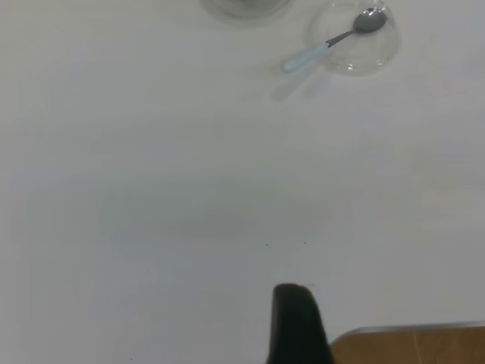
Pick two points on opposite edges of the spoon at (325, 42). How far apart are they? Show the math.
Physical size ≈ 11.8 cm
Edges: (283, 65), (384, 13)
Apparent size = √((384 - 283)² + (65 - 13)²) = 114 px
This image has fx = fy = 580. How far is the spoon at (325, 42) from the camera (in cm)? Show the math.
Depth = focal length × physical size / apparent size = 580 × 11.8 / 114 = 60.0 cm
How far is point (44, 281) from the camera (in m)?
0.475
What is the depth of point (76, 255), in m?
0.484
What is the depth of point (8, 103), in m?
0.552
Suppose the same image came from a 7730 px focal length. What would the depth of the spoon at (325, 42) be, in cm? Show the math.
Depth = focal length × physical size / apparent size = 7730 × 11.8 / 114 = 800.1 cm
